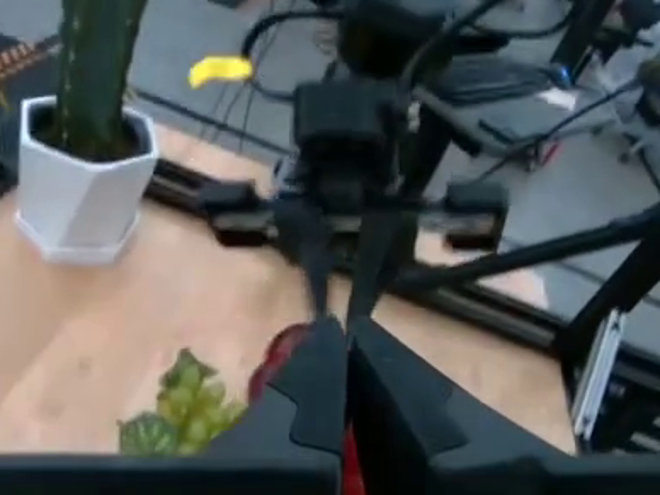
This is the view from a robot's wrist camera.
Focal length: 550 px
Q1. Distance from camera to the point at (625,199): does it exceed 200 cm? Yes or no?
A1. Yes.

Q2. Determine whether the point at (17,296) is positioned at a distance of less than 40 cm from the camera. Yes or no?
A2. No.

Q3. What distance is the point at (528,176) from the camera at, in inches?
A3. Roughly 128.7 in.

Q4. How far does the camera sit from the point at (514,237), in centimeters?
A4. Roughly 267.5 cm.

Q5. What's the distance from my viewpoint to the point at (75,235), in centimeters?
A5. Roughly 55.7 cm.

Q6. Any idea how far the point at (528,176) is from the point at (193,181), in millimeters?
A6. Roughly 2872 mm.

